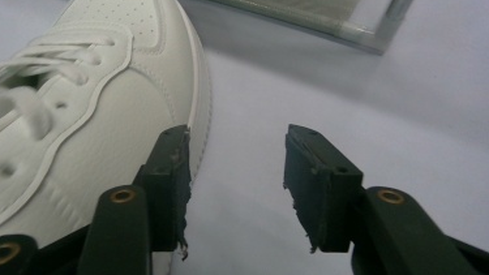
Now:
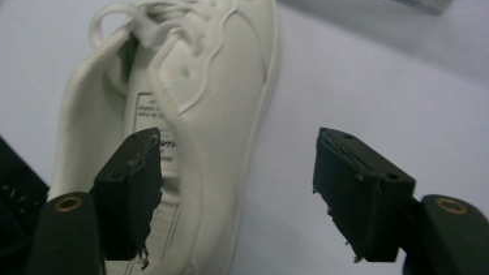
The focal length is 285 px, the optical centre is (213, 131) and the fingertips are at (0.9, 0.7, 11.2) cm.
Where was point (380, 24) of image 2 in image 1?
[318, 67]
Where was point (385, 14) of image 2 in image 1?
[323, 57]
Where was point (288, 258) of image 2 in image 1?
out of view
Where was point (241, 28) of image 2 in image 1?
[138, 86]
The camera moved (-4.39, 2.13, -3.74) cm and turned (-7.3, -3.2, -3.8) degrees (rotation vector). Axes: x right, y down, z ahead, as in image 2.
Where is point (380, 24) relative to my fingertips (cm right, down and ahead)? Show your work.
Match in image 1: (318, 67)
Lens distortion: small
With the camera's turn undone = (318, 67) rotated by (7.3, 3.2, 3.8) degrees = (346, 34)
Disparity in x = 346 - 380 = -34 px
Pixels from centre = 346 - 213 = 133 px
Depth = (focal length * move right - pixels from centre * move ahead) / disparity = (285 * (-4.39) - 133 * (-3.74)) / (-34) = (-1251.15 - (-497.42)) / (-34) = -753.73 / (-34) = 22.2 cm
Right of the camera ≈ 13.2 cm
Down from the camera ≈ -8.4 cm
Offset = (right, down, depth) - fingertips = (13.2, -8.4, 22.2) - (0.9, 0.7, 11.2) = (12.3, -9.1, 11.0) cm
Between the fingers? no
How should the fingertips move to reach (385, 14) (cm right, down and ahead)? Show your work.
Match in image 1: (323, 57)
Lens distortion: small
With the camera's turn undone = (323, 57) rotated by (7.3, 3.2, 3.8) degrees = (353, 23)
Disparity in x = 353 - 385 = -32 px
Pixels from centre = 353 - 213 = 140 px
Depth = (focal length * move right - pixels from centre * move ahead) / disparity = (285 * (-4.39) - 140 * (-3.74)) / (-32) = (-1251.15 - (-523.6)) / (-32) = -727.55 / (-32) = 22.7 cm
Right of the camera ≈ 13.9 cm
Down from the camera ≈ -9.4 cm
Offset = (right, down, depth) - fingertips = (13.9, -9.4, 22.7) - (0.9, 0.7, 11.2) = (13.0, -10.1, 11.5) cm
Between the fingers? no
